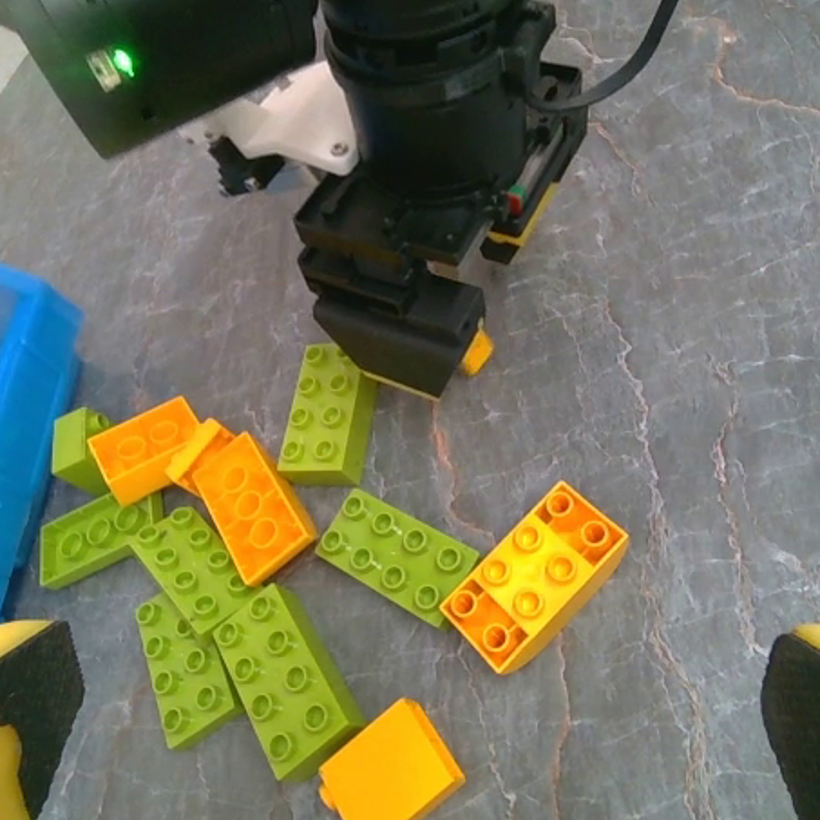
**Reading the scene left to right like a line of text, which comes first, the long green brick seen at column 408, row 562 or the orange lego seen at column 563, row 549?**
the long green brick

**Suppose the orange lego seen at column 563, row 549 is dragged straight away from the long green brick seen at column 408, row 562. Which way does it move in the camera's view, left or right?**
right

